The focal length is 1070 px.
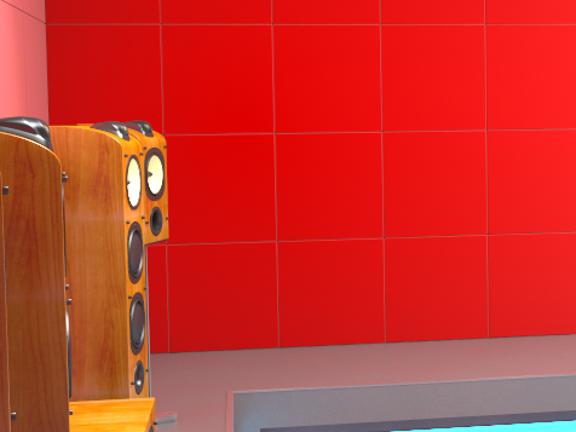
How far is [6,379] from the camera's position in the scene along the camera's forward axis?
1209 millimetres

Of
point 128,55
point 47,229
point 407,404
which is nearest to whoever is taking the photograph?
point 47,229

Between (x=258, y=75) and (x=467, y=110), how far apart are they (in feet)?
3.26

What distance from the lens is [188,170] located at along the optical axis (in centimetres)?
497

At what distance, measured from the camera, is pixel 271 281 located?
5033mm

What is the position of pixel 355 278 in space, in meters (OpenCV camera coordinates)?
(0.32, 0.30, 5.05)

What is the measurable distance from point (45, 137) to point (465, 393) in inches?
114

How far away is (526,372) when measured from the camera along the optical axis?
438 centimetres

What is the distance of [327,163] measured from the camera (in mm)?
4999

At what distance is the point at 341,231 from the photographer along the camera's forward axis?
16.5 ft

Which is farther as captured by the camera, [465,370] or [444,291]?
[444,291]

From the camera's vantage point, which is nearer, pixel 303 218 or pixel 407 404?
pixel 407 404

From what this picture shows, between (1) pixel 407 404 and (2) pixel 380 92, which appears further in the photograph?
(2) pixel 380 92

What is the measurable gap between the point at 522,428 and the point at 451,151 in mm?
1345

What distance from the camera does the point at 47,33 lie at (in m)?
4.90

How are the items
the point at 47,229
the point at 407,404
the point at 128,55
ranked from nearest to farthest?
the point at 47,229 → the point at 407,404 → the point at 128,55

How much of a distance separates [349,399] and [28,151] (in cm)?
281

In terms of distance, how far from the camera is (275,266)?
503cm

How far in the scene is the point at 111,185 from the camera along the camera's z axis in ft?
10.2

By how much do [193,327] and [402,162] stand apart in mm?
1230

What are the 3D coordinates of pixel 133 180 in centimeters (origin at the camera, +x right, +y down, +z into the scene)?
(-45, -11, 325)

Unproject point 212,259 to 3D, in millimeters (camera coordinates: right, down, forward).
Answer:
(-342, 199, 5011)

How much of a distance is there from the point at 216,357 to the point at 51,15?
5.54ft
